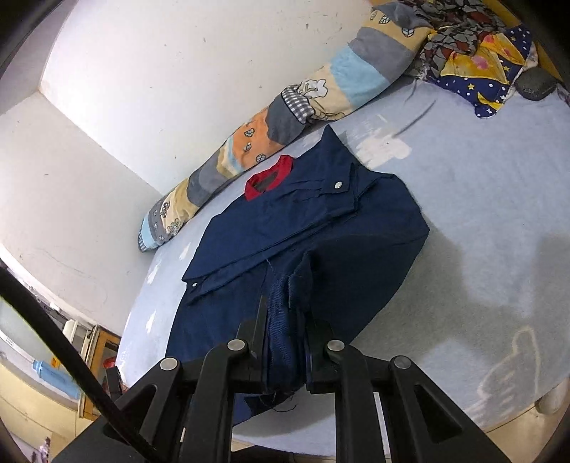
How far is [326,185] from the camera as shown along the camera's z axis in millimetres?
394

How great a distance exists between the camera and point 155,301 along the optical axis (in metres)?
0.78

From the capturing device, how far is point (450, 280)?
0.619ft

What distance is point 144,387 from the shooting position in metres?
0.05

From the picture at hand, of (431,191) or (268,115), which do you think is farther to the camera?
(268,115)

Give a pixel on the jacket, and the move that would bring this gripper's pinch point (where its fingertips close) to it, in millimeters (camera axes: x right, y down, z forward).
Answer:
(302, 220), offset (33, -78, 266)

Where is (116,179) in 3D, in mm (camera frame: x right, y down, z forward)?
(-1258, -487, 1269)

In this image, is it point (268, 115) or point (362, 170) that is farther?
point (268, 115)

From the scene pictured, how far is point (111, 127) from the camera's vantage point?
3.600 ft

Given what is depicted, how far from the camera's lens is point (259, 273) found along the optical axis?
408 mm

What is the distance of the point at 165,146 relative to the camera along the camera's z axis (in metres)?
1.27

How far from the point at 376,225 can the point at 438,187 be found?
0.11 m

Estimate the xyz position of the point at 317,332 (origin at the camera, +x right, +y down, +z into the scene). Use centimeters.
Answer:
(1.5, 3.9, 9.4)

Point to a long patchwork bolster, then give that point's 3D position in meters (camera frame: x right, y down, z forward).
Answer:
[285, 117], at (0.004, -0.401, 0.623)

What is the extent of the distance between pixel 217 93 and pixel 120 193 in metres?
0.98

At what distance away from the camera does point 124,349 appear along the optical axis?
79.9cm

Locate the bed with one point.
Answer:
(481, 213)

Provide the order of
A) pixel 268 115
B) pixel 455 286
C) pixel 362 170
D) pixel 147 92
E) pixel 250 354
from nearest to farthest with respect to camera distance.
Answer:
pixel 250 354 → pixel 455 286 → pixel 362 170 → pixel 268 115 → pixel 147 92

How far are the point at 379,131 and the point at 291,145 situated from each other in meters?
0.35

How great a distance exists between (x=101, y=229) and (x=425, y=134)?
1.62 metres
